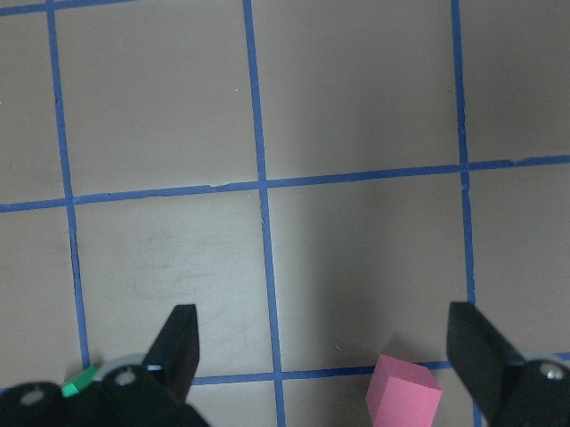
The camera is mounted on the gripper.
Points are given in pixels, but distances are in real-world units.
Pixel <411, 49> lies at a distance from pixel <157, 266> of about 39.9 centimetres.
Looking through the camera, pixel <419, 72> is about 48.8 centimetres away.
The distance from the camera to pixel <114, 238> is 50.8 centimetres.
From the viewpoint of this photo, pixel <474, 52> is 48.5 centimetres away.
Between pixel <157, 266> and pixel <520, 403>, the greater distance from the camera belongs to pixel <157, 266>.
The distance between the lens and pixel <411, 49> is 48.7 centimetres.
distance from pixel <114, 238> to pixel <345, 90> is roughly 33.1 centimetres
